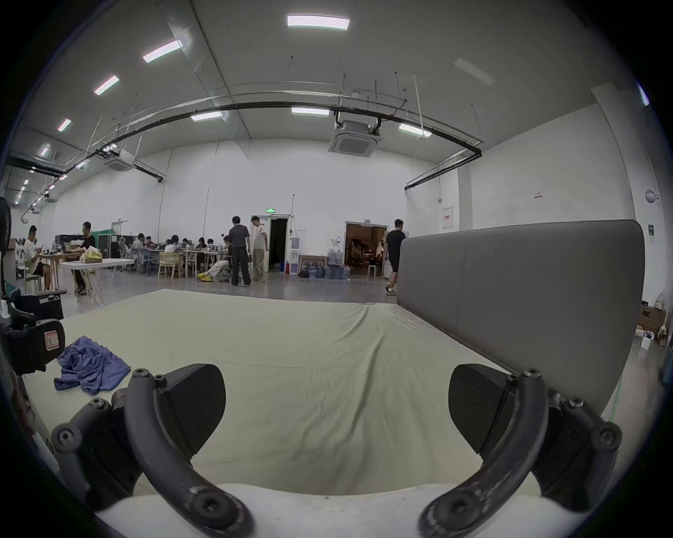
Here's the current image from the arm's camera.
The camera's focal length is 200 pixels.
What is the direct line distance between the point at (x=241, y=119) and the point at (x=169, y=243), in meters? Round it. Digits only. 4.64
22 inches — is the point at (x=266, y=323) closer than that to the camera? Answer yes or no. No
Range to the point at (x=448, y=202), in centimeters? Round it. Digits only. 699
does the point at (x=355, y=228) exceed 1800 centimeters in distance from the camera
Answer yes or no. No
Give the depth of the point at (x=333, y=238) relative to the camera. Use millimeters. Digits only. 7178
